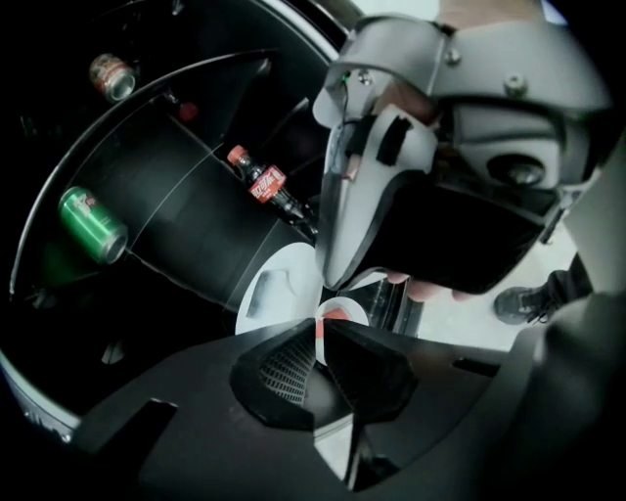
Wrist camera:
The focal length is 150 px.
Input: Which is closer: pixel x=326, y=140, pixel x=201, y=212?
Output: Pixel x=326, y=140 sits closer.
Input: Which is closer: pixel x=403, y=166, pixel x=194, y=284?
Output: Pixel x=403, y=166 sits closer.
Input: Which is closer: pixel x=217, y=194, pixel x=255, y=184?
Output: Pixel x=255, y=184 sits closer.
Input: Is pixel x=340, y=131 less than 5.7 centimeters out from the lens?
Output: No.
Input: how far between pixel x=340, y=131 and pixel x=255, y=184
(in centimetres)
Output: Looks like 15.8 centimeters.
